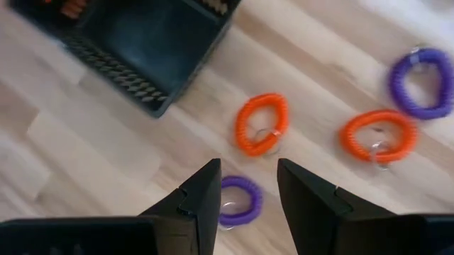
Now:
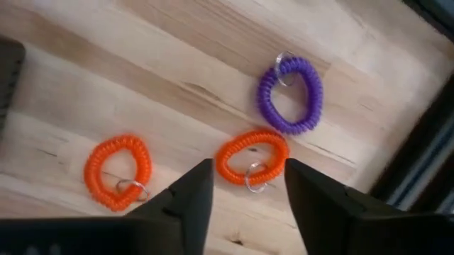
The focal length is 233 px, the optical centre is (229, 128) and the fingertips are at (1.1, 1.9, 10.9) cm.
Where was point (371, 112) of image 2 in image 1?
out of view
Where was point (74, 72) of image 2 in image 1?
[250, 44]
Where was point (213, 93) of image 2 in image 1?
[349, 73]
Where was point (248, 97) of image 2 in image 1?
[379, 81]
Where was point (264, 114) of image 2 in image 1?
[394, 95]
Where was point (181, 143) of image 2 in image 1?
[315, 111]
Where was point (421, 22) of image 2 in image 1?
out of view
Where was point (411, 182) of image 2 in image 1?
out of view
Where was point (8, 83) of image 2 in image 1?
[212, 47]
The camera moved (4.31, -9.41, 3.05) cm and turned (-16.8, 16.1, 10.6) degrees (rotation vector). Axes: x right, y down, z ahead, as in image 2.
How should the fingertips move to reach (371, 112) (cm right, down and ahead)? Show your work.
Same point in image 1: out of view, so can't triangulate
Estimated depth ≈ 19.4 cm
Right of the camera = (x − centre x) × depth / focal length = (371 − 229) × 19.4 / 233 = 11.8 cm
Down from the camera = (y − centre y) × depth / focal length = (112 − 128) × 19.4 / 233 = -1.3 cm
From the fingertips = (right, down, depth) − fingertips = (11.8, -1.3, 19.4) − (1.1, 1.9, 10.9) = (10.7, -3.2, 8.5) cm
Between the fingers? no
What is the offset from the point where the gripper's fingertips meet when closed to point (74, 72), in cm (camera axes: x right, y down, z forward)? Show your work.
Same point in image 1: (250, 44)
Lens distortion: small
With the camera's turn undone = (250, 44) rotated by (16.8, -16.1, -10.6) degrees = (155, -45)
Disparity in y = -45 − 72 = -117 px
Pixels from centre = -45 − 128 = -173 px
Depth = (focal length × move down − pixels from centre × move ahead) / disparity = (233 × (-9.41) − (-173) × 3.05) / (-117) = (-2192.53 − (-527.65)) / (-117) = -1664.88 / (-117) = 14.2 cm
Right of the camera ≈ -9.6 cm
Down from the camera ≈ -3.5 cm
From the fingertips = (right, down, depth) − fingertips = (-9.6, -3.5, 14.2) − (1.1, 1.9, 10.9) = (-10.7, -5.4, 3.3) cm
Between the fingers? no
